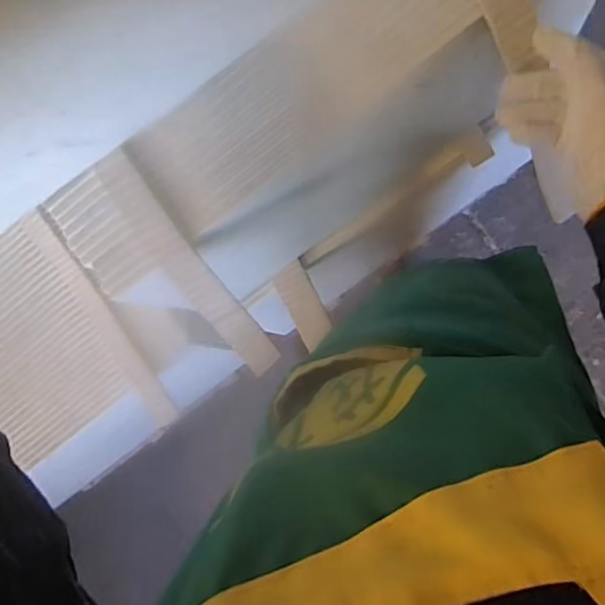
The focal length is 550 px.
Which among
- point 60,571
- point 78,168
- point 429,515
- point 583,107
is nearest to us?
point 429,515

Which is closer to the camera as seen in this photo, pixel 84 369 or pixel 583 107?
pixel 583 107

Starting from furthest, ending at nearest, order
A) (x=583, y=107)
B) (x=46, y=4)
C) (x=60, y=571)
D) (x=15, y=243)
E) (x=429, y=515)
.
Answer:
(x=15, y=243) > (x=583, y=107) > (x=46, y=4) > (x=60, y=571) > (x=429, y=515)

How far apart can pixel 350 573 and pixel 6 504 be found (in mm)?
178

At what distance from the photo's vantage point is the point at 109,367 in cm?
95.5

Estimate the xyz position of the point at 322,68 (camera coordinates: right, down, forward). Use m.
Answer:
(0.019, -0.219, 0.517)

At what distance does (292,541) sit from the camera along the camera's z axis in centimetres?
26.6

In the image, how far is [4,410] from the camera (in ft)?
2.951

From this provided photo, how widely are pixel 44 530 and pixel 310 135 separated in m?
0.408

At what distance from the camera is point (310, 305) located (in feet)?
2.731

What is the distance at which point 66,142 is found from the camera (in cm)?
46.8

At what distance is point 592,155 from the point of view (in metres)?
0.416

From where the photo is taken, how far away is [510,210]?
123.0 cm

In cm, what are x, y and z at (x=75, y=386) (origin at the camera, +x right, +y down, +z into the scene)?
(-38.7, 14.3, 94.1)

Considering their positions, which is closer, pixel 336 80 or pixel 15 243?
pixel 336 80

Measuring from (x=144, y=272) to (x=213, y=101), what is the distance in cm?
17.7

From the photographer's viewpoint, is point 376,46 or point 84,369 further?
point 84,369

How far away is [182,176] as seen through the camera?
51.9 cm

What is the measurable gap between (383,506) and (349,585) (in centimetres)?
3.6

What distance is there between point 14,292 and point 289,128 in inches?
22.49

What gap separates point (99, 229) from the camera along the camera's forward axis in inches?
21.36

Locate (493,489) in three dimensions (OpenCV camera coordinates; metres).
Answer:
(0.077, 0.075, 0.222)

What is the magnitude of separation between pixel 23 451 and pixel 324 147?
28.65 inches
